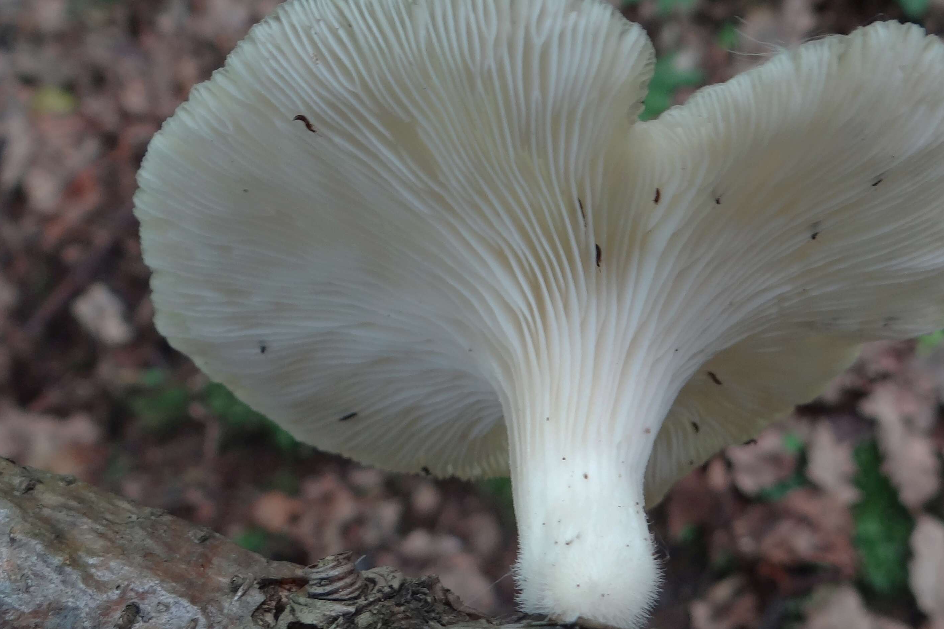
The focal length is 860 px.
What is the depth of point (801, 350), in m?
0.11
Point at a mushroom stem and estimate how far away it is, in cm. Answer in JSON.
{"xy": [581, 522], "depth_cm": 8.7}
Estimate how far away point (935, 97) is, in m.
0.08
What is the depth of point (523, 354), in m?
0.10
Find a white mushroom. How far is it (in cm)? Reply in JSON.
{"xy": [553, 243], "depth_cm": 9.2}
